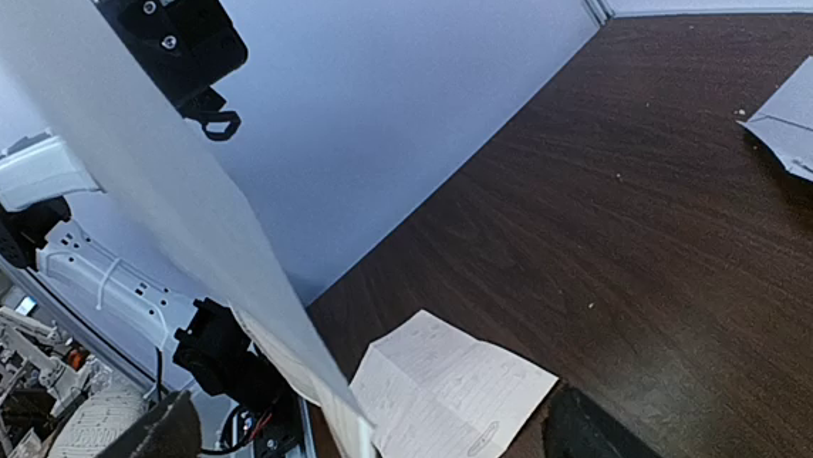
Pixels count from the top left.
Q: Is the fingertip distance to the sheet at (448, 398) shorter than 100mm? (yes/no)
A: No.
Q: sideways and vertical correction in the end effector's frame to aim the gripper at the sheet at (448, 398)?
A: 66mm right, 233mm down.
